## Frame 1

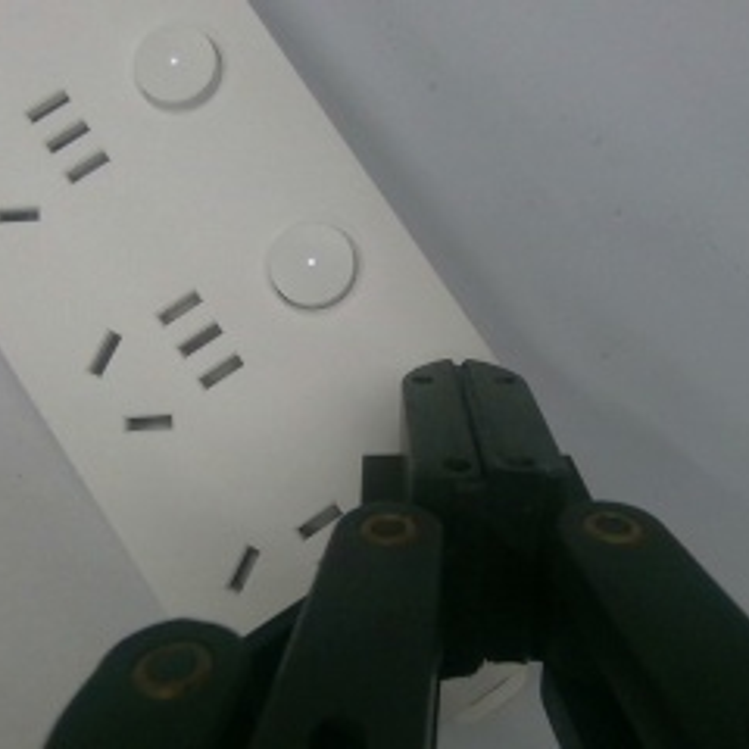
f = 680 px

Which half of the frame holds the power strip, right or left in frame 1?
left

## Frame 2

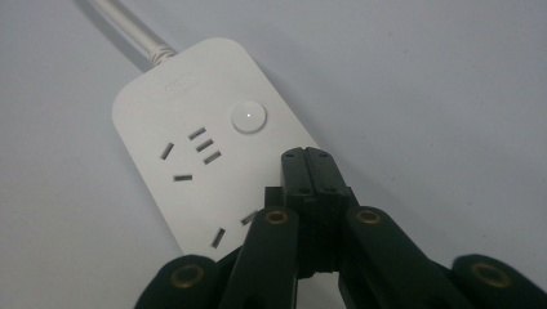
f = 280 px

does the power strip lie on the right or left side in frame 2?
left

